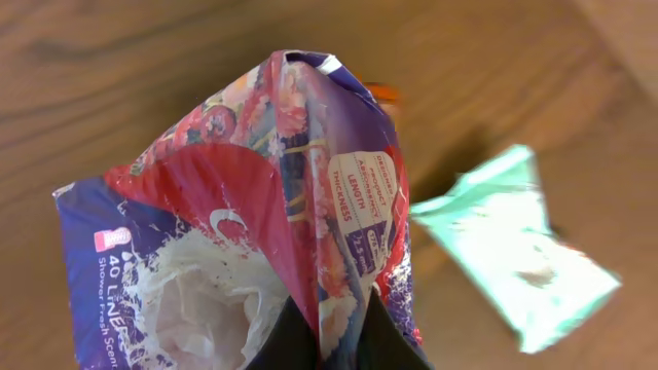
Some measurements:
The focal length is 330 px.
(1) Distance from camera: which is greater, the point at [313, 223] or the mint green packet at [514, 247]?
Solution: mint green packet at [514, 247]
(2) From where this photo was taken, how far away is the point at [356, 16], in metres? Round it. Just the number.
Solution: 0.26
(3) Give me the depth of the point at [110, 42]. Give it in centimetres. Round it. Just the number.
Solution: 22
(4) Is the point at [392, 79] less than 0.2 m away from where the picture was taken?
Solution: no
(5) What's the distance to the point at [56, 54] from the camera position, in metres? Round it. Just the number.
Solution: 0.22
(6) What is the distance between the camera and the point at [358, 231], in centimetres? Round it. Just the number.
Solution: 7
